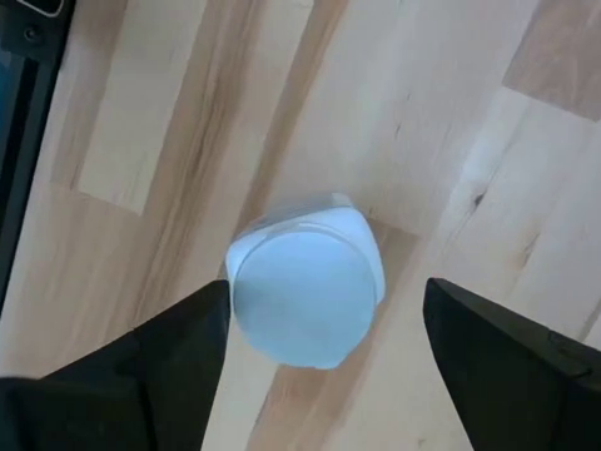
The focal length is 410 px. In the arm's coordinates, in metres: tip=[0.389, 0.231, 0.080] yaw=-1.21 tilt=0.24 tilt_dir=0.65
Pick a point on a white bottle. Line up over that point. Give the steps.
White bottle: at (306, 297)
Spot straight below the gripper: (330, 298)
Offset right in the picture ~ -0.006 m
Offset up in the picture ~ 0.001 m
Picture right, in the arm's axes = (cos(yaw), sin(yaw)) = (cos(-1.21), sin(-1.21)) = (0.353, -0.936)
Picture up, in the arm's axes = (-sin(yaw), cos(yaw)) = (0.936, 0.353)
Move = offset right * picture right + offset up * picture up = -0.006 * (0.353, -0.936) + 0.001 * (0.936, 0.353) = (-0.001, 0.006) m
Goal = tip + move = (0.389, 0.231) + (-0.001, 0.006) = (0.388, 0.237) m
Distance to move = sqrt((-0.001)**2 + 0.006**2) = 0.006 m
Lined up to begin with (within 0.02 m)? 0.006 < 0.02, so yes
